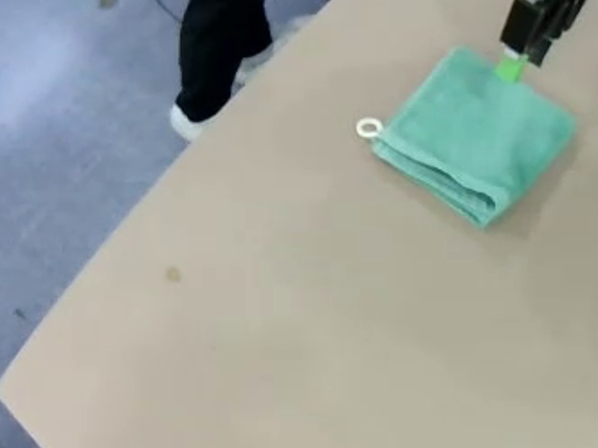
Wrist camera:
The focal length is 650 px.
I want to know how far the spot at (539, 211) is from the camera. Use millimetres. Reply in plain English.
From the viewpoint of this photo, the spot at (539, 211) is 690 millimetres away.

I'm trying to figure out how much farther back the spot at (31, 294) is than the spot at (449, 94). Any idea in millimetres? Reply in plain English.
From the viewpoint, the spot at (31, 294) is farther than the spot at (449, 94) by approximately 1039 millimetres.

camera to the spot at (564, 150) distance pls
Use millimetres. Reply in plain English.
In camera coordinates, the spot at (564, 150) has a depth of 713 millimetres.

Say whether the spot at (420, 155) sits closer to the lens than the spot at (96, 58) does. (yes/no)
yes

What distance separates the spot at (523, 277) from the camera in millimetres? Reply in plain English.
The estimated depth of the spot at (523, 277) from the camera is 666 millimetres.

